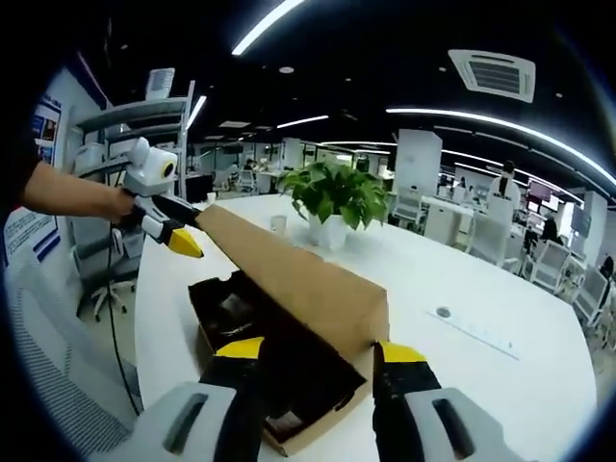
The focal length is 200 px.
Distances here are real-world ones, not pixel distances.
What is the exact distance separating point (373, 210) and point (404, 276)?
232 mm

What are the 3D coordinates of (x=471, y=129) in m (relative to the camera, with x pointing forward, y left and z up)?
(3.436, -3.900, 3.026)

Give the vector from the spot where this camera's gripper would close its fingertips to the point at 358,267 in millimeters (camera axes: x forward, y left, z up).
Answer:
(478, -109, -4)

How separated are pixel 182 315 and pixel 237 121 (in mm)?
6278

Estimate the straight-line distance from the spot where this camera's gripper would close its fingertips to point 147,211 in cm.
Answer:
25.3

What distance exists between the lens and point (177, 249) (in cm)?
20.1

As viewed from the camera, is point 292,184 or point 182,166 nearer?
point 292,184

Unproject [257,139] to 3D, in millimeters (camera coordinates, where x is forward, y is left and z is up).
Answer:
(5735, 1994, 3537)

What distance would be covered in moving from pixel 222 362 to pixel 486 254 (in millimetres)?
2217

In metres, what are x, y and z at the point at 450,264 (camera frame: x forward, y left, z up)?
(0.677, -0.520, -0.066)

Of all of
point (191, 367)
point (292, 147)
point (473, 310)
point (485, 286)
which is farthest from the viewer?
point (292, 147)

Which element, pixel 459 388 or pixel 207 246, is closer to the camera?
pixel 459 388

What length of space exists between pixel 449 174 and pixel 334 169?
659.6 centimetres

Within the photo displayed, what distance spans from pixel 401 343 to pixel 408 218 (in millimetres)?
3099

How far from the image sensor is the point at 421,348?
0.311 m

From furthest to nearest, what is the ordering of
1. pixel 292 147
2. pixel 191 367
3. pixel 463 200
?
pixel 292 147
pixel 463 200
pixel 191 367

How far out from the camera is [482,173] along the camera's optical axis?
15.103ft

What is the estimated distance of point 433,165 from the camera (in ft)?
15.089

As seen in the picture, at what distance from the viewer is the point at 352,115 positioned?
4.501m

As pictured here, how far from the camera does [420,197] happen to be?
2.933 meters

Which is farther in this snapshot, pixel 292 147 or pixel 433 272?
pixel 292 147

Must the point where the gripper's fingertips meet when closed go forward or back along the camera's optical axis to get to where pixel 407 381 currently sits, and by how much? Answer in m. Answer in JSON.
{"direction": "back", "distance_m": 0.063}

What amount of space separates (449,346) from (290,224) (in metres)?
0.818

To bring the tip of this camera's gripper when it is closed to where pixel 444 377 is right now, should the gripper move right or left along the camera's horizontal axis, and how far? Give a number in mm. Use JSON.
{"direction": "right", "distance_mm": 201}

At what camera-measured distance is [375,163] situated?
18.071ft

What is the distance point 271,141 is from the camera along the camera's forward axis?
19.148 ft

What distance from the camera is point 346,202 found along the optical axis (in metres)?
0.624
